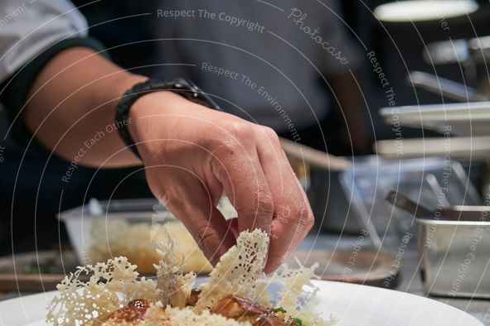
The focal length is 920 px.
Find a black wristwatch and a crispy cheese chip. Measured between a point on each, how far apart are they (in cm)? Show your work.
Black wristwatch: at (148, 88), depth: about 58.4 cm
Crispy cheese chip: at (239, 272), depth: about 49.6 cm
Difference in the image plane: about 12.4 cm
Depth difference = 58.4 - 49.6 = 8.8 cm
Total distance = sqrt(difference in the image plane^2 + depth difference^2) = sqrt(12.4^2 + 8.8^2) = 15.2 cm
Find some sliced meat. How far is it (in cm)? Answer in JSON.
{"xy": [253, 315], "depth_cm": 46.9}
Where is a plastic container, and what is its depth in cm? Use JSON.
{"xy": [128, 233], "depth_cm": 71.6}
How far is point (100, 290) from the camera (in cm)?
50.9
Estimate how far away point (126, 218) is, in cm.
72.3
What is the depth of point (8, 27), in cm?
65.9
